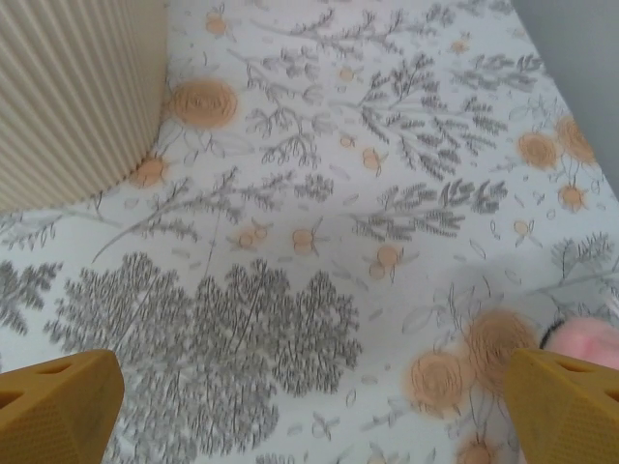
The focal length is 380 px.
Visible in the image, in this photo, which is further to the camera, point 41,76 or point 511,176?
point 511,176

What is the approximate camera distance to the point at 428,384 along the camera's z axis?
18.7 cm

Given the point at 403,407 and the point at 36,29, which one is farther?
the point at 403,407

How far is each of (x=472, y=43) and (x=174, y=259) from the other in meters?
0.267

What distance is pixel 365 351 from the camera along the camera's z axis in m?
0.188

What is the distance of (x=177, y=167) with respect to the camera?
8.31 inches

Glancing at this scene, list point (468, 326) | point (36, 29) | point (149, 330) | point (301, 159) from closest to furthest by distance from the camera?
1. point (36, 29)
2. point (149, 330)
3. point (468, 326)
4. point (301, 159)

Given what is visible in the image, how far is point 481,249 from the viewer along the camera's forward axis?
221 mm

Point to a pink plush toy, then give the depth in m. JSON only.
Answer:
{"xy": [585, 340], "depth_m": 0.139}

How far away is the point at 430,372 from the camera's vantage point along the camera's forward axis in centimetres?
18.9

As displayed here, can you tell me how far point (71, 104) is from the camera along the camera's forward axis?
15.5cm

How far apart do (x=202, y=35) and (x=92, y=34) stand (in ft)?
0.402

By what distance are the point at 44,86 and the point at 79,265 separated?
8.3 cm

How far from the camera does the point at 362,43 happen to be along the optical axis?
0.889 feet

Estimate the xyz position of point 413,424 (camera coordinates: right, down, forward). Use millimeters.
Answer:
(49, 91, 178)

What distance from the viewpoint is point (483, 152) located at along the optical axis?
25.0cm

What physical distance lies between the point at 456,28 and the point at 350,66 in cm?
10.1

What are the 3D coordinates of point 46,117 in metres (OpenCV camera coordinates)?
(-0.105, -0.045, 0.151)
